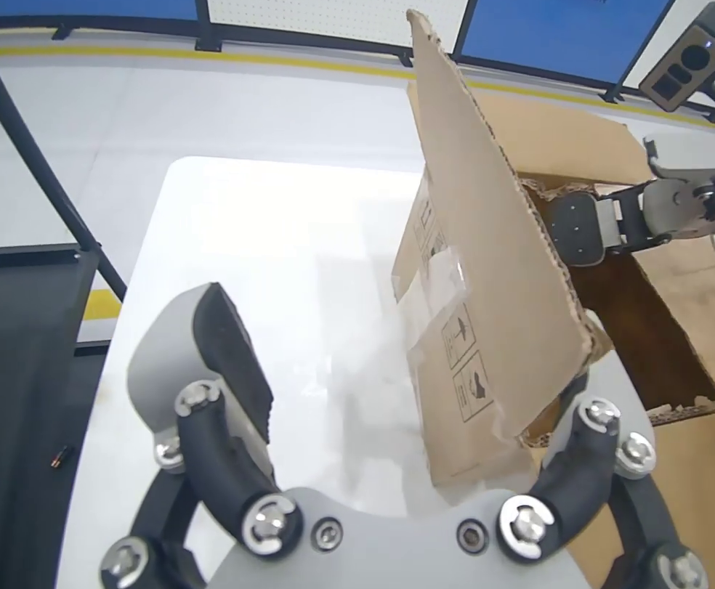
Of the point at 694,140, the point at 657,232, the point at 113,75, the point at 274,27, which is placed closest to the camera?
the point at 694,140

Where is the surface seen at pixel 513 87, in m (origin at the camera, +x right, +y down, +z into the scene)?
(1.064, -1.433, 2.241)

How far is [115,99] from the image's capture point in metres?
1.570

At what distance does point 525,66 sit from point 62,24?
2726 mm

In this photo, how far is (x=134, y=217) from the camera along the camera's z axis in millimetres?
1218

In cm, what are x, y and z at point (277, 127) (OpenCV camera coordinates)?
(-37.2, -77.6, 163.2)

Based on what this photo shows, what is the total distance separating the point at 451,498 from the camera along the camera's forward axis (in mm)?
293

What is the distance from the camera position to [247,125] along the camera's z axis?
1608 mm

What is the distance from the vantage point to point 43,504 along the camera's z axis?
1.386 ft

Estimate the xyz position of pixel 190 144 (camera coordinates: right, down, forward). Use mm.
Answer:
(-686, -616, 1473)

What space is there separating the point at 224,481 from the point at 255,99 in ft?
6.548

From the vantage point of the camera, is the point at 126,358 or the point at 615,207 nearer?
the point at 615,207

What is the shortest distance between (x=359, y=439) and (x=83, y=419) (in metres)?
0.824

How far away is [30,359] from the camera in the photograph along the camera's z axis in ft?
1.697

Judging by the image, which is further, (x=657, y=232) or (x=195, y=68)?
(x=195, y=68)

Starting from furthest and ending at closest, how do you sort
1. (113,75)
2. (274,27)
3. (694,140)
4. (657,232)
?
(274,27)
(113,75)
(657,232)
(694,140)

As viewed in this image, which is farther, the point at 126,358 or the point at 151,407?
the point at 126,358

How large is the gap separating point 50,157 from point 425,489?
5.575ft

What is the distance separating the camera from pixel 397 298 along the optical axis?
0.393 m

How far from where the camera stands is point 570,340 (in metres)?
0.102

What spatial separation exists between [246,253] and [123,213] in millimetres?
1062

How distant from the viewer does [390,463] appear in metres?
0.305

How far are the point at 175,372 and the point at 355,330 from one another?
0.298 metres
